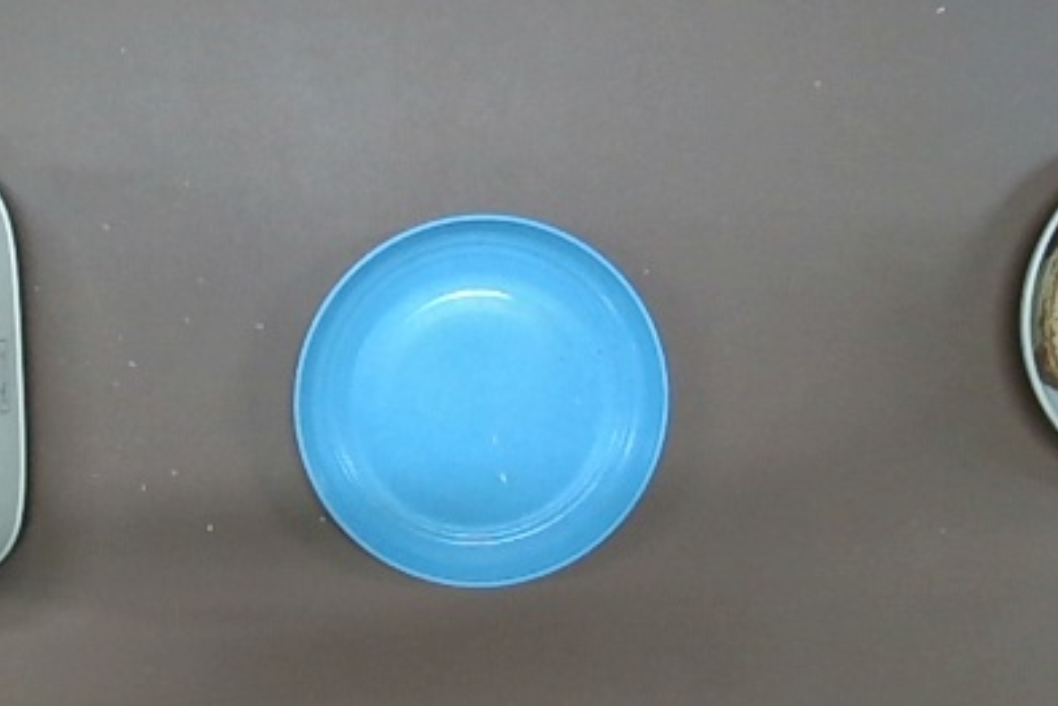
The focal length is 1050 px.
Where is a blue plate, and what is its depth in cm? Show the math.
Position in the image: (483, 362)
Edges: (294, 401), (666, 401)
Apparent size = 666 - 294 = 372 px
True size ≈ 19.8 cm
Depth = focal length × true size / apparent size = 1050 × 19.8 / 372 = 55.9 cm
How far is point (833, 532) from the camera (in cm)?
59.1
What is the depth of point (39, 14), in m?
0.543
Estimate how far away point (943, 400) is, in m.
0.582
